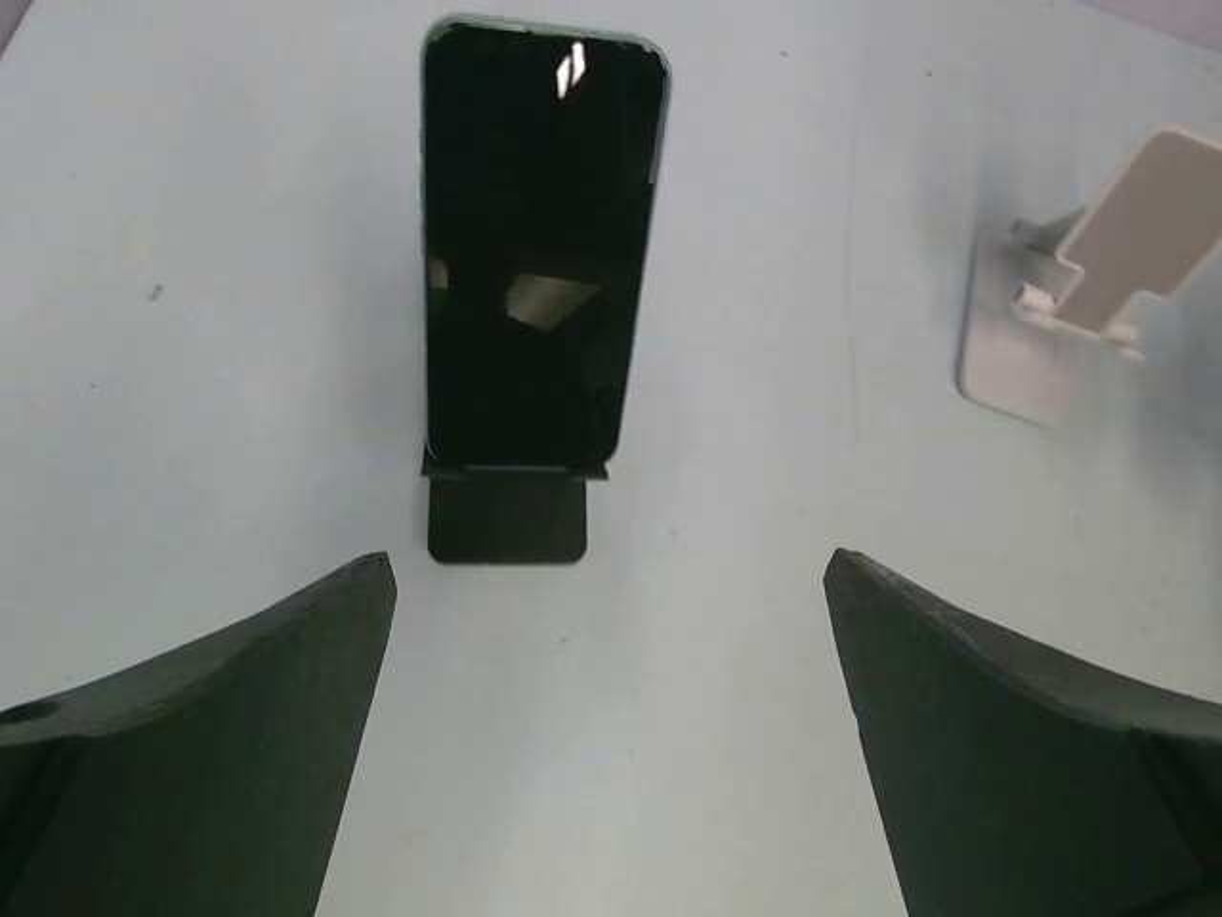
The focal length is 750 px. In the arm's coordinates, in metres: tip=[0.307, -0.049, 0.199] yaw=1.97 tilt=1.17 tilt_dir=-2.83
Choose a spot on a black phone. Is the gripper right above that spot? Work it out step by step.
Black phone: pixel (541, 142)
Spot straight below the gripper: (531, 621)
Offset right in the image ≈ -0.012 m
Offset up in the image ≈ 0.126 m
Image right, in the arm's axes = (cos(yaw), sin(yaw)) = (cos(1.97), sin(1.97)) = (-0.389, 0.921)
Image up, in the arm's axes = (-sin(yaw), cos(yaw)) = (-0.921, -0.389)
Move = offset right * image right + offset up * image up = -0.012 * (-0.389, 0.921) + 0.126 * (-0.921, -0.389) = (-0.111, -0.060) m
Goal = tip + move = (0.307, -0.049) + (-0.111, -0.060) = (0.196, -0.109) m
Length of the move = sqrt((-0.111)^2 + (-0.060)^2) = 0.126 m
Lined up (within 0.02 m)? 0.126 >= 0.02, so no
